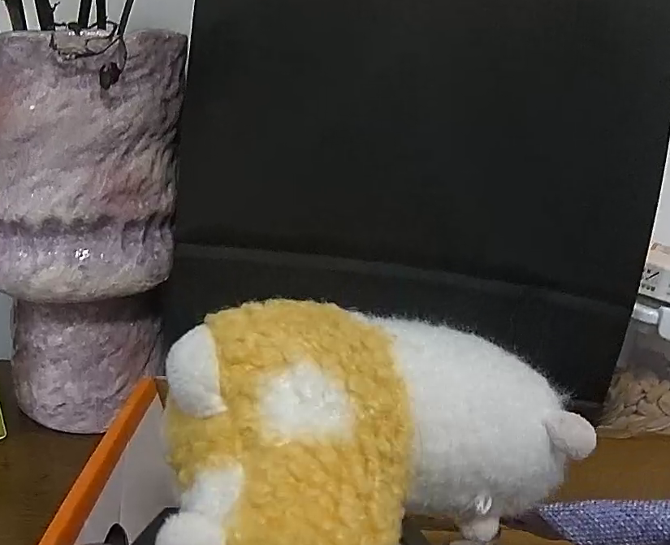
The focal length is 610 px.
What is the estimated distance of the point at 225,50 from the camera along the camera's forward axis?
282mm

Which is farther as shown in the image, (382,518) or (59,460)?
(59,460)

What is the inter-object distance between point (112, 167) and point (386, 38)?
15.0cm

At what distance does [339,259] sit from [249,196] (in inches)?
2.18

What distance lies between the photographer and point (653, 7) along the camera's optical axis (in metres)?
0.260

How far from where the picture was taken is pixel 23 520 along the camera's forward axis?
260mm

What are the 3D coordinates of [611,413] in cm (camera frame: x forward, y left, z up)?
(34.9, -17.7, -8.3)

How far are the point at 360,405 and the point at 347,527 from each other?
0.090 feet

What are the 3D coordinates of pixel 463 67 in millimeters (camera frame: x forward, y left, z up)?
(284, -64, 103)

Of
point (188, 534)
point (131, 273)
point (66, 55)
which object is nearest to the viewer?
point (188, 534)

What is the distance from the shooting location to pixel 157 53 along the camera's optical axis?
0.286 m

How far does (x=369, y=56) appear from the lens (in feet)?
0.932

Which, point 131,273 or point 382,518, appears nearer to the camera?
point 382,518

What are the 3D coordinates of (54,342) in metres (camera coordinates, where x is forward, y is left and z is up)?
(0.322, 0.162, -0.037)

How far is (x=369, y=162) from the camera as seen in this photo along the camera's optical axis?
0.298 m

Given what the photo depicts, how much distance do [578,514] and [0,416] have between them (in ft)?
1.039

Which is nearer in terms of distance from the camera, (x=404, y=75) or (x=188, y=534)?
(x=188, y=534)

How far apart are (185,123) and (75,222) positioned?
0.074 m

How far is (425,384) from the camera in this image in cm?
13.9

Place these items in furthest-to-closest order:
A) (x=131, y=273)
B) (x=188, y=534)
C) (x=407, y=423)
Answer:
(x=131, y=273), (x=407, y=423), (x=188, y=534)

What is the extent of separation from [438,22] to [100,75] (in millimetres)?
164

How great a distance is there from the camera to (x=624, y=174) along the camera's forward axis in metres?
0.288

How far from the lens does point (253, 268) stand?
31.1 centimetres
